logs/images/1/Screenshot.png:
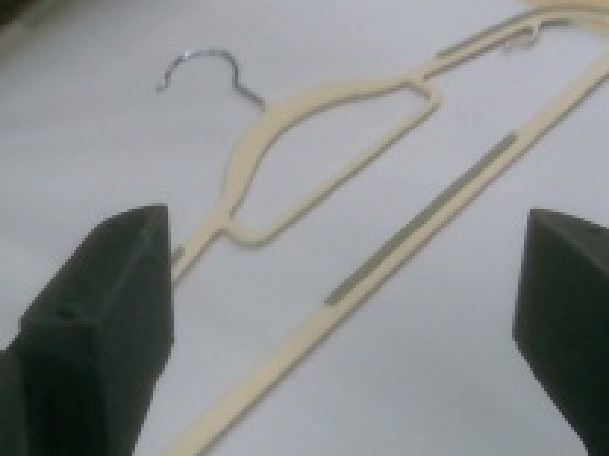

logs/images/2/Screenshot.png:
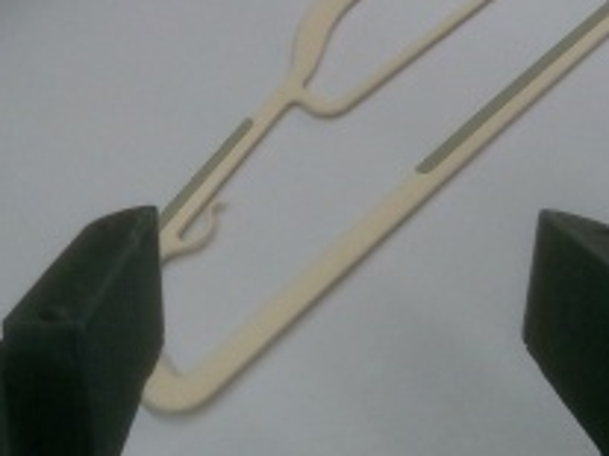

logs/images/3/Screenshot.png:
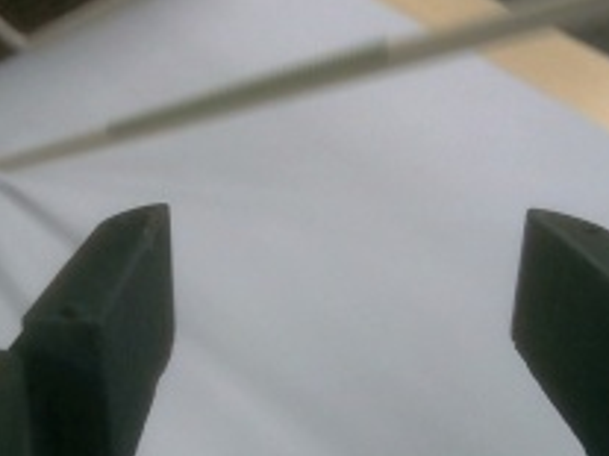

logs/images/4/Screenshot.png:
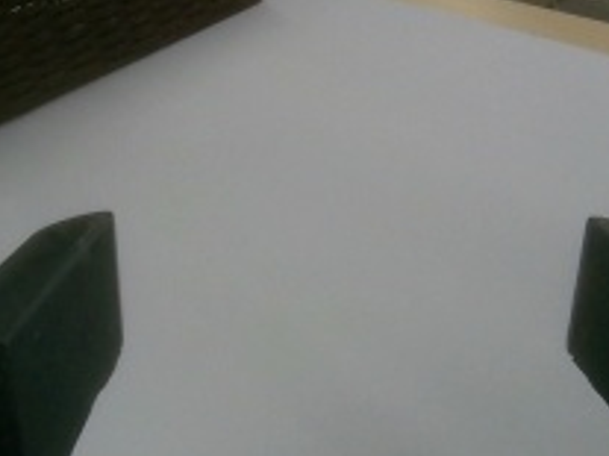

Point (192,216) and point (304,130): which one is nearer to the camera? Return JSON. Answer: {"result": "point (192,216)"}
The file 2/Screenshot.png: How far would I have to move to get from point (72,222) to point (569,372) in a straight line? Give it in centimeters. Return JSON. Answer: {"result_cm": 22.6}
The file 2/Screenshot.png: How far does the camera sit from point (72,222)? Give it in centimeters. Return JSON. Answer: {"result_cm": 26.9}
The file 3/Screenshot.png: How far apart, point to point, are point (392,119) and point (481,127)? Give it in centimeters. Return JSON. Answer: {"result_cm": 5.7}
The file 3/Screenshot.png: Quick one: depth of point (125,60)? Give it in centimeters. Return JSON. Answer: {"result_cm": 45.6}
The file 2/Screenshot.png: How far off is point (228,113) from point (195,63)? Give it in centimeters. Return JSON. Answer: {"result_cm": 4.1}
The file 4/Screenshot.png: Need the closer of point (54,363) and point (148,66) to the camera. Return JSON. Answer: {"result": "point (54,363)"}
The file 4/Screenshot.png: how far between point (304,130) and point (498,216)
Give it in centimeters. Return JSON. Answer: {"result_cm": 13.3}
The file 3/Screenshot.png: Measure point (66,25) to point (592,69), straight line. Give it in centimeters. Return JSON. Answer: {"result_cm": 39.9}
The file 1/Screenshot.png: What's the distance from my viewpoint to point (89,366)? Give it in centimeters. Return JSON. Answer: {"result_cm": 6.9}
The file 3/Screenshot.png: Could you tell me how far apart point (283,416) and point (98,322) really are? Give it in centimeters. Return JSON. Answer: {"result_cm": 24.7}
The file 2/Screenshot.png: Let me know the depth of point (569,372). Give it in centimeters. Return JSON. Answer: {"result_cm": 9.0}
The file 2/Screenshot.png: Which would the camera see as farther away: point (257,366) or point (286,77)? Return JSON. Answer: {"result": "point (286,77)"}
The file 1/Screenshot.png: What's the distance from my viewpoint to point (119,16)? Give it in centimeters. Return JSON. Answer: {"result_cm": 45.0}
